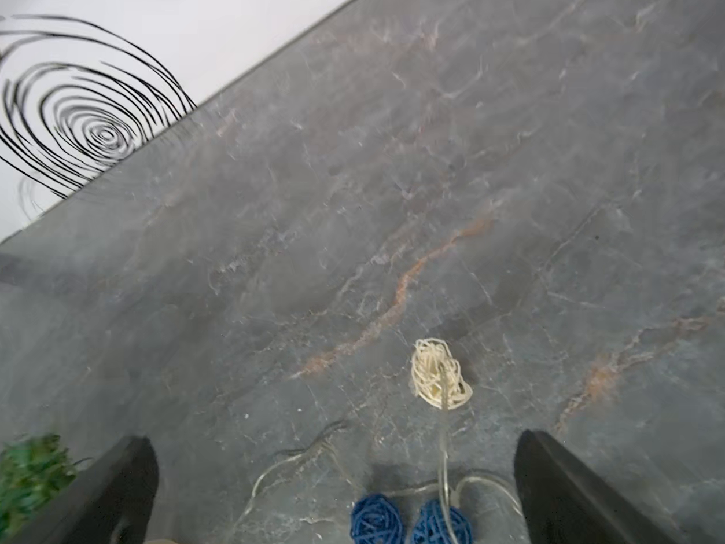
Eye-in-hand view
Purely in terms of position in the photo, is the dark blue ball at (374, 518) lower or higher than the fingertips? Lower
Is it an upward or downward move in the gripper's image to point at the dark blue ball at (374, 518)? Down
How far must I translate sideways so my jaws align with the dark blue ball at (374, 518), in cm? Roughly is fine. Right: 2 centimeters
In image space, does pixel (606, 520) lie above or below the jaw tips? Below
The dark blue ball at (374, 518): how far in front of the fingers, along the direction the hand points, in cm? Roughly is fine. Roughly 5 centimeters
